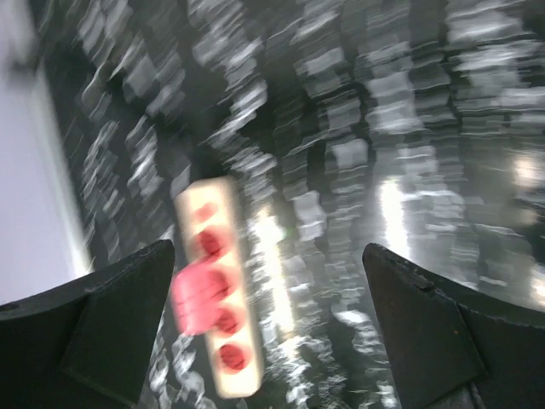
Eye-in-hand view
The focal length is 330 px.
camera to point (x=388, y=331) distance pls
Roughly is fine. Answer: 5in
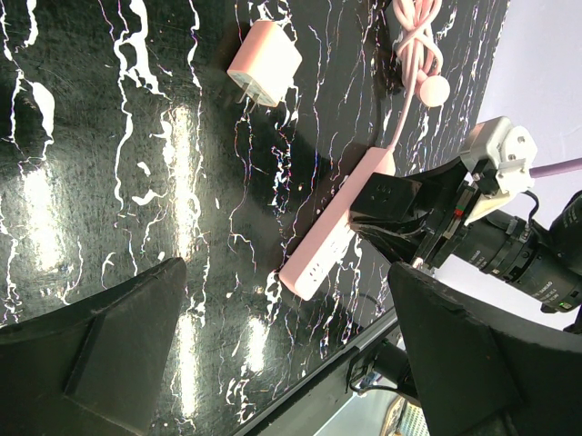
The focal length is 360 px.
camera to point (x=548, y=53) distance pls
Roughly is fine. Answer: 26in
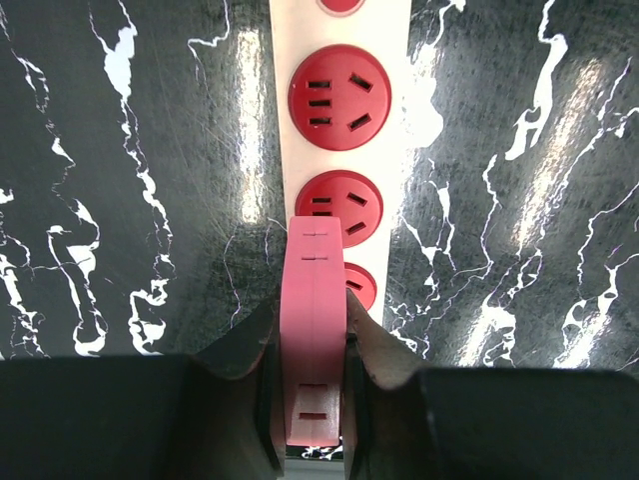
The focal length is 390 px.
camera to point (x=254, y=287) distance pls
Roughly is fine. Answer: 9in
